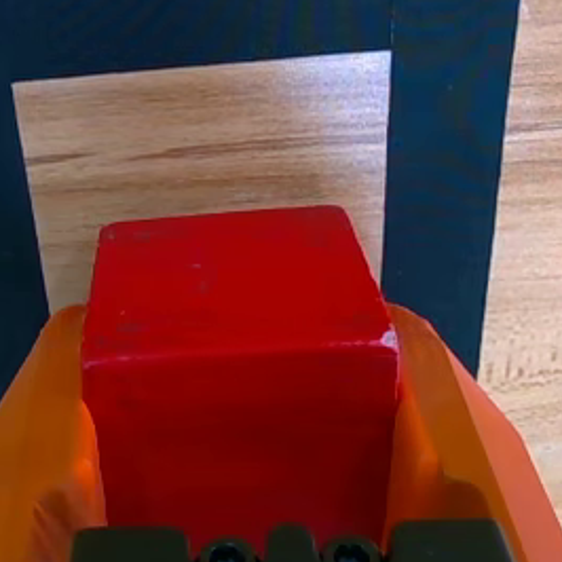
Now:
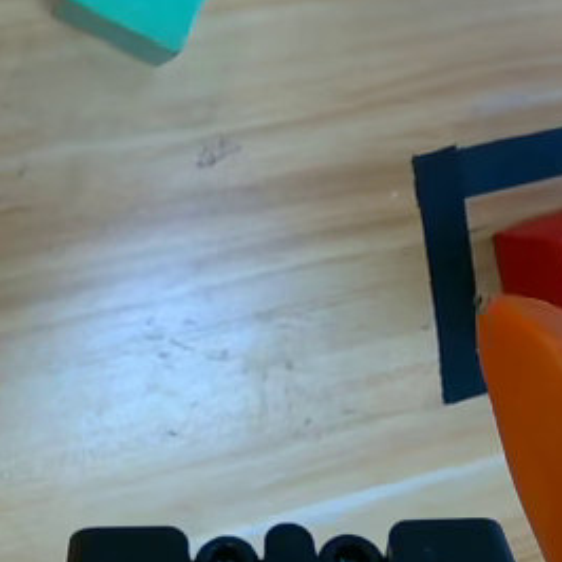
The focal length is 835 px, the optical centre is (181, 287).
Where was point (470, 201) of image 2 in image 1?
[24, 91]
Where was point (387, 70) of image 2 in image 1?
out of view
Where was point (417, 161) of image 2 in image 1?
out of view
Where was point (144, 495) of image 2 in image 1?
out of view
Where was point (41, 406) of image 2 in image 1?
out of view
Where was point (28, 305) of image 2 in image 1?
out of view
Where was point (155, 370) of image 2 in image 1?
out of view
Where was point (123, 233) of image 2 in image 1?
out of view
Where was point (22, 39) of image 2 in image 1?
out of view
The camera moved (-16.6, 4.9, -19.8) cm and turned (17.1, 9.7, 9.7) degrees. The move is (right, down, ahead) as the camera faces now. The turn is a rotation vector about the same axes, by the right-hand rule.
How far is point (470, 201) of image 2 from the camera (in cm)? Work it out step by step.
In image 1: (24, 91)
Lens distortion: small
Without the rotation = (24, 91) rotated by (-17.1, -9.7, -9.7) degrees = (-135, 382)
Parallax in x = -135 - 470 = -605 px
Pixels from centre = -135 - 181 = -316 px
Depth = (focal length * move right - pixels from centre * move ahead) / parallax = (835 * (-16.6) - (-316) * (-19.8)) / (-605) = (-13861 - 6256.8) / (-605) = -20117.8 / (-605) = 33.3 cm
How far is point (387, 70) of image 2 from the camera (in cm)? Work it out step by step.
In image 1: out of view, so can't triangulate
Depth by eye ≈ 31.7 cm
